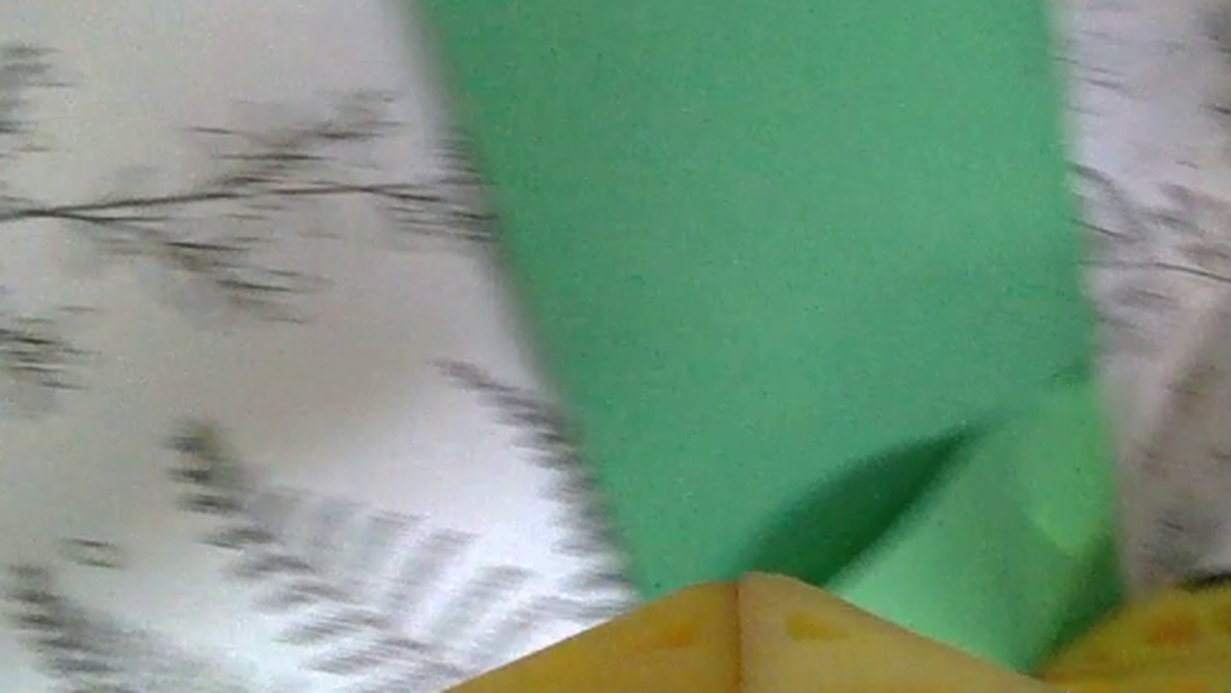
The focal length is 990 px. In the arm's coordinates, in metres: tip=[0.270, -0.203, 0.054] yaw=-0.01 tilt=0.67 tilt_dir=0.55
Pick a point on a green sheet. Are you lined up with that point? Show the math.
Green sheet: pixel (749, 61)
Where the gripper would land if lowered vertically: (560, 503)
Error right in the image ~ 0.029 m
Error up in the image ~ 0.056 m
Image right, in the arm's axes = (cos(yaw), sin(yaw)) = (cos(-0.01), sin(-0.01)) = (1.000, -0.010)
Image up, in the arm's axes = (-sin(yaw), cos(yaw)) = (0.010, 1.000)
Move = error right * image right + error up * image up = 0.029 * (1.000, -0.010) + 0.056 * (0.010, 1.000) = (0.030, 0.056) m
New position = tip + move = (0.270, -0.203) + (0.030, 0.056) = (0.300, -0.147) m
Length of the move = sqrt(0.030**2 + 0.056**2) = 0.064 m
Lined up (within 0.02 m)? 0.064 >= 0.02, so no
